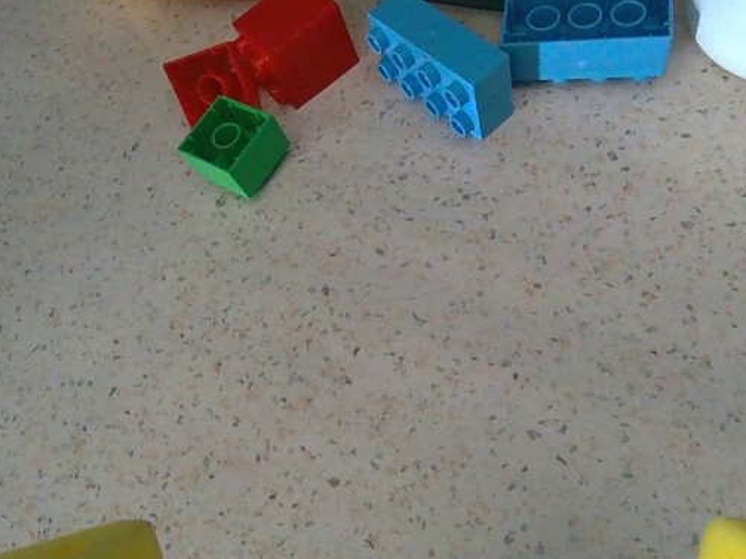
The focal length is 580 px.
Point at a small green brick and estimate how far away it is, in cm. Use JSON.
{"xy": [235, 146], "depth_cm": 23.7}
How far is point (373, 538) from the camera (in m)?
0.194
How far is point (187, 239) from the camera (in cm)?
25.4
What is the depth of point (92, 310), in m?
0.252
